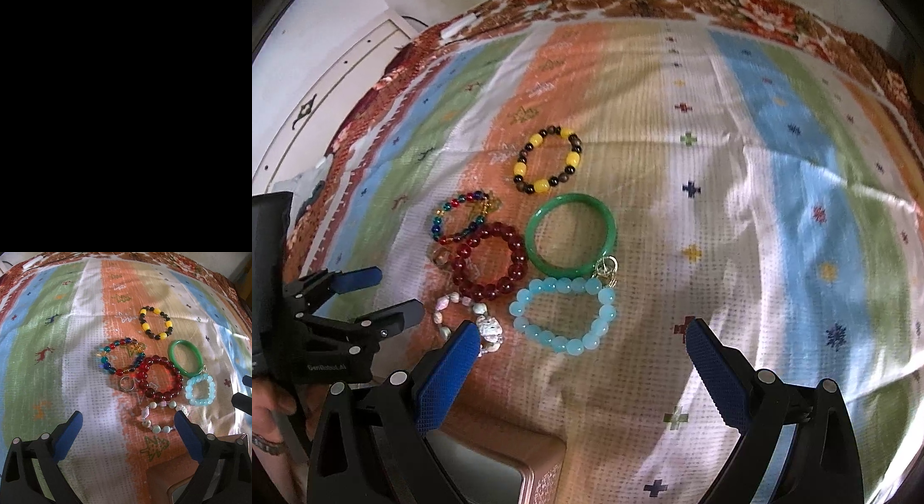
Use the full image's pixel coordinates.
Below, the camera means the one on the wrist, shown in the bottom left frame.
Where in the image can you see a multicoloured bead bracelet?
[120,357]

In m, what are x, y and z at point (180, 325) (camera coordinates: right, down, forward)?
(0.115, -0.112, 0.217)

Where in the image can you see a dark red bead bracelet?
[160, 378]

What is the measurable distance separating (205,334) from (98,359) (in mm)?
247

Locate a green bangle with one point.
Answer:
[184,357]

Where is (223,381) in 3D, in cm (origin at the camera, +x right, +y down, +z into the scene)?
(20.2, 0.6, 18.7)

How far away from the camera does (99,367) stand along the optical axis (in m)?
0.156

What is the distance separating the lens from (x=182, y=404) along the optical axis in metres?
0.158

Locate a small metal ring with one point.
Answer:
(126, 383)

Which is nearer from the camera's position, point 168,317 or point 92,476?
point 92,476

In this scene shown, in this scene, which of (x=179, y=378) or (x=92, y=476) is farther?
(x=179, y=378)

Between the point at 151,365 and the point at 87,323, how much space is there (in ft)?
0.414

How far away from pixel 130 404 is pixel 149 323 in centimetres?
15.4

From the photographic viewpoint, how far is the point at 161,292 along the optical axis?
10.08 inches

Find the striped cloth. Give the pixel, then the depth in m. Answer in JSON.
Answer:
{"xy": [30, 348], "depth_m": 0.146}

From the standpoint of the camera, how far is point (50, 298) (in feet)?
0.627

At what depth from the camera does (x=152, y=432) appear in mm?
140

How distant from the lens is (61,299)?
193 mm

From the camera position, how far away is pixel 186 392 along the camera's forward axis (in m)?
0.167

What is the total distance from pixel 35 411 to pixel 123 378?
0.130 meters

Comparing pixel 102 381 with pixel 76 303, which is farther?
pixel 76 303

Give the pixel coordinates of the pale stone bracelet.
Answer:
(157, 416)

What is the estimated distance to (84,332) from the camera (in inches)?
6.76
